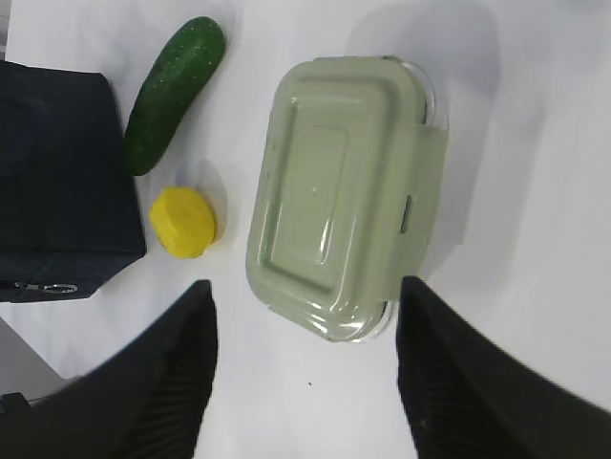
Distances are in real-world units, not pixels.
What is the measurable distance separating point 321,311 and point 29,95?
0.374m

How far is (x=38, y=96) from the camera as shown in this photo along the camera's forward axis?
45.0cm

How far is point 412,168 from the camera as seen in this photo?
216mm

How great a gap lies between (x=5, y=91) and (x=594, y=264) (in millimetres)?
479

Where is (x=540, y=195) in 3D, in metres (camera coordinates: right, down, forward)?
(0.114, -0.008, 0.231)

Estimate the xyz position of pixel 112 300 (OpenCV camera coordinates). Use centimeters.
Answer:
(-21.7, 9.8, 52.3)

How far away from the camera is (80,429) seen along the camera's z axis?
61 millimetres

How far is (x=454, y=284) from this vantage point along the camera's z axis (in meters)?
0.258

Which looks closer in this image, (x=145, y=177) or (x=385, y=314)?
(x=385, y=314)

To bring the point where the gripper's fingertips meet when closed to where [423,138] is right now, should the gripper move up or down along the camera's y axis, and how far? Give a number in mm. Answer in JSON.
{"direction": "up", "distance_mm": 59}

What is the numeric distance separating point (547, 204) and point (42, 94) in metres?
0.450

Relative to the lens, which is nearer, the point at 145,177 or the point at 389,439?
the point at 389,439

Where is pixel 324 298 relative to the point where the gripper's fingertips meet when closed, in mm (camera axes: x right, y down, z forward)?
(10, 19, 117)

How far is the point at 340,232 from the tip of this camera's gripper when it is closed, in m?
0.116

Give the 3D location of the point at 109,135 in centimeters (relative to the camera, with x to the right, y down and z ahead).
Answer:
(-19.8, -7.7, 47.2)

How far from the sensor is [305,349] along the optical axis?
33.0cm

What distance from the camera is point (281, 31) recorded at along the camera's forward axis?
361 mm

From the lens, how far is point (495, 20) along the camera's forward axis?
25.1 centimetres

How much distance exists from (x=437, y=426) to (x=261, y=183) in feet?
0.689

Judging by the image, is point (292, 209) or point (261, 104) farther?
point (261, 104)

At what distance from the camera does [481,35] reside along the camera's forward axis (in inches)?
10.04

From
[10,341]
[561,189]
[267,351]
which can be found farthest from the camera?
[10,341]

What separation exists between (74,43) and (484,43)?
561 mm

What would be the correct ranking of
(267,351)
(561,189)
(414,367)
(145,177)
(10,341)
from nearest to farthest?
(414,367) < (561,189) < (267,351) < (145,177) < (10,341)

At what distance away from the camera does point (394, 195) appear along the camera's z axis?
21.8cm

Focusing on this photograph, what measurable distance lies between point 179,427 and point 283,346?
26.1 centimetres

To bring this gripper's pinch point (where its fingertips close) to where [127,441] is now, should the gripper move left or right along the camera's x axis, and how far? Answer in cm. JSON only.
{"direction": "left", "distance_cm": 2.3}
